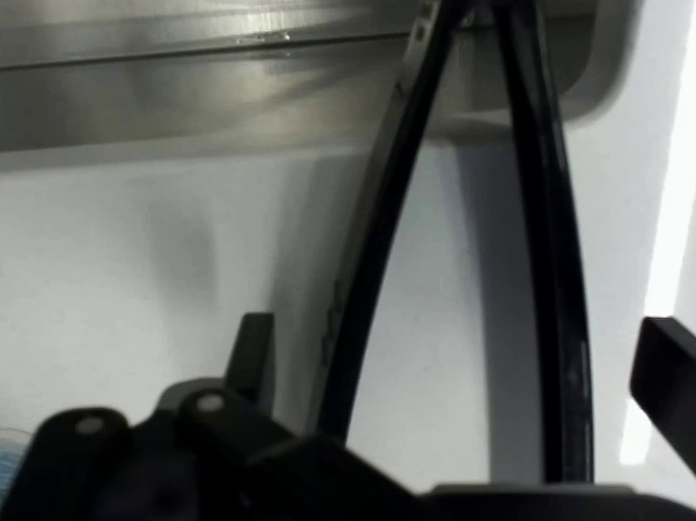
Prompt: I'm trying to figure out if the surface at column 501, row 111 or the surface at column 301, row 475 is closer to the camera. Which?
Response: surface at column 301, row 475

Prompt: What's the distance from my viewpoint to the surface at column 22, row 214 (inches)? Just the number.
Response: 6.4

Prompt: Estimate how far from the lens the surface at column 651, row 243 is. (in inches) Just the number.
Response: 7.0

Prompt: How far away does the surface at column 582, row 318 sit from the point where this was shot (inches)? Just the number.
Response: 6.7

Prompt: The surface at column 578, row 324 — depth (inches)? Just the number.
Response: 6.7

